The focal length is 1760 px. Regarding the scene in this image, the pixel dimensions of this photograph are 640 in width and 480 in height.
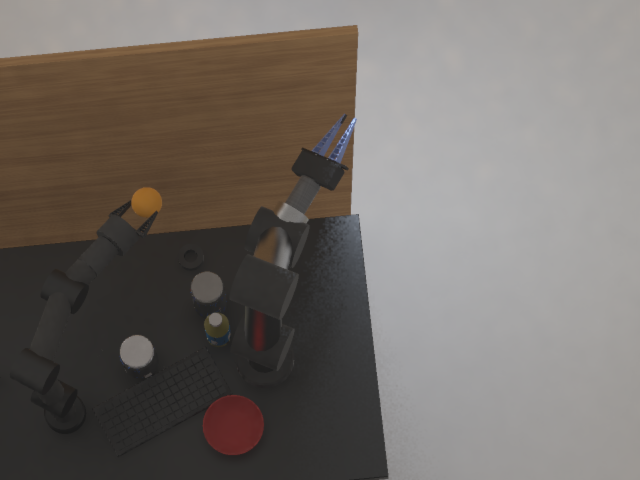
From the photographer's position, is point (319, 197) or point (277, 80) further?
point (319, 197)

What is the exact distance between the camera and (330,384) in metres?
4.12

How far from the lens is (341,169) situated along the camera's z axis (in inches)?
154.41

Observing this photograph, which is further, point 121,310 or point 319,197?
point 319,197

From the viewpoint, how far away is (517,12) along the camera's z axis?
5.17m

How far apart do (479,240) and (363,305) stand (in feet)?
2.83

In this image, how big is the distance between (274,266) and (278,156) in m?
0.77

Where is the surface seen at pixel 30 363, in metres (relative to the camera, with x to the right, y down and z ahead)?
(-0.599, 0.255, 3.646)

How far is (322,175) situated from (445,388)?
1.11m

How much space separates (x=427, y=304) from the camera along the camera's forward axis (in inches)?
192.72

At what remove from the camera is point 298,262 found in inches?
165.76

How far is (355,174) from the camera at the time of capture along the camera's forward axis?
5015mm

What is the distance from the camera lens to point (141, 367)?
13.237ft

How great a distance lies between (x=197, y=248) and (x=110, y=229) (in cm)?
41.6

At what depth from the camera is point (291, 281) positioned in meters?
3.64

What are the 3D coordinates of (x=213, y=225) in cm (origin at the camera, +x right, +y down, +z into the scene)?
(-29.3, -4.0, 484.2)

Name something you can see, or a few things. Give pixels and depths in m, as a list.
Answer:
- bottle (217, 329): 4.036 m
- jar (138, 356): 4.032 m

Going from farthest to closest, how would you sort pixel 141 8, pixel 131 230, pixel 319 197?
pixel 141 8
pixel 319 197
pixel 131 230
